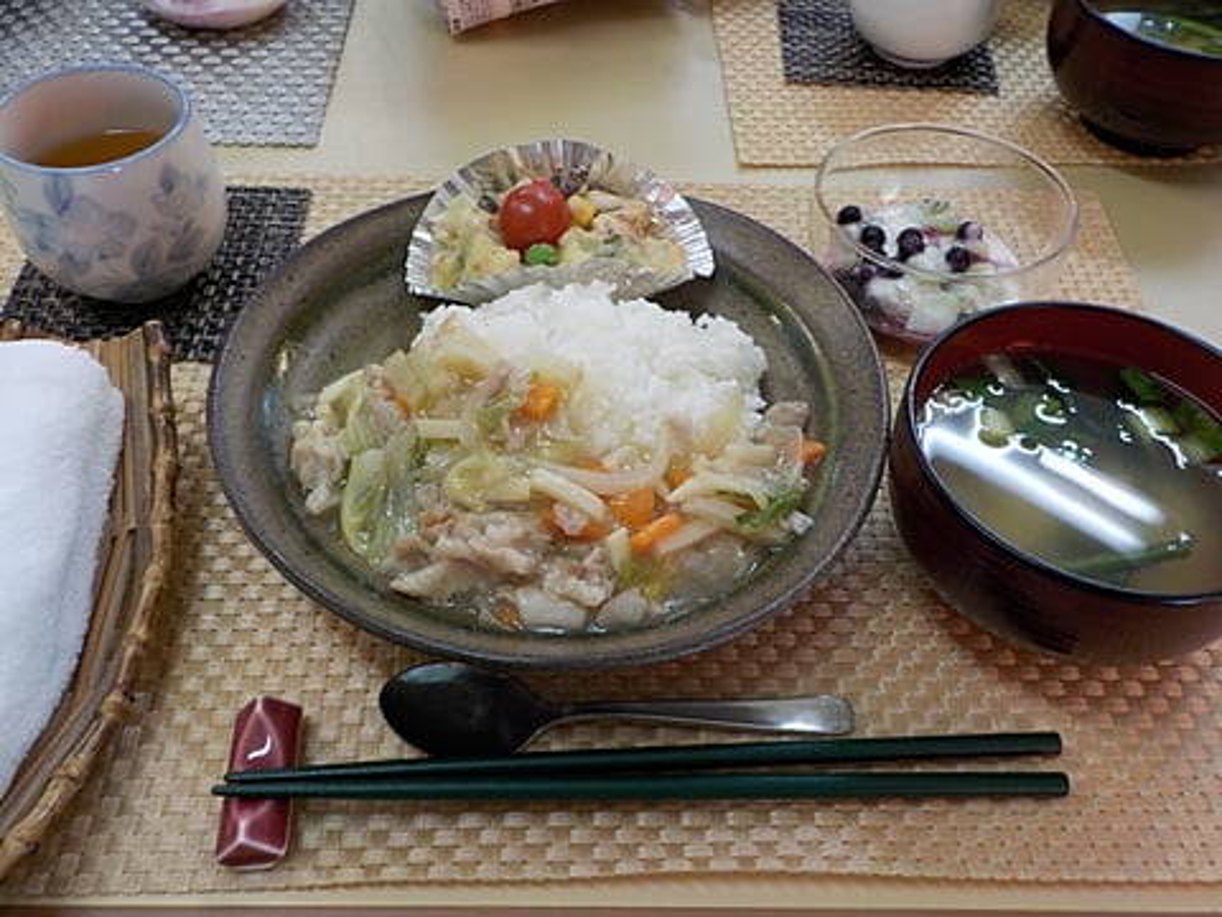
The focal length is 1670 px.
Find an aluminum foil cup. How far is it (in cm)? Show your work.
Pixel: (568, 179)
Opposite edges: (416, 225), (698, 222)
Span in pixels = √((698 − 416)² + (225 − 222)²) = 282 px
Actual span ≈ 10.6 cm
Depth = focal length × actual span ÷ span in pixels = 1670 × 10.6 ÷ 282 = 62.8 cm
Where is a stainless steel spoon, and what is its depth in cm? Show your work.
Pixel: (523, 714)
Opposite edges: (380, 704), (849, 719)
Span in pixels = √((849 − 380)² + (719 − 704)²) = 469 px
Actual span ≈ 12.9 cm
Depth = focal length × actual span ÷ span in pixels = 1670 × 12.9 ÷ 469 = 45.9 cm
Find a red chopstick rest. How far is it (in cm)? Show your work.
Pixel: (260, 816)
Opposite edges: (248, 867), (273, 699)
Span in pixels = √((273 − 248)² + (867 − 699)²) = 170 px
Actual span ≈ 4.6 cm
Depth = focal length × actual span ÷ span in pixels = 1670 × 4.6 ÷ 170 = 45.2 cm
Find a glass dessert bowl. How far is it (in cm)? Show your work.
Pixel: (938, 225)
Opposite edges: (810, 222), (1075, 227)
Span in pixels = √((1075 − 810)² + (227 − 222)²) = 265 px
Actual span ≈ 9.9 cm
Depth = focal length × actual span ÷ span in pixels = 1670 × 9.9 ÷ 265 = 62.4 cm
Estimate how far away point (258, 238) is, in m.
0.627
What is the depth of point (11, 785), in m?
0.432
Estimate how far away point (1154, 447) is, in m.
0.506
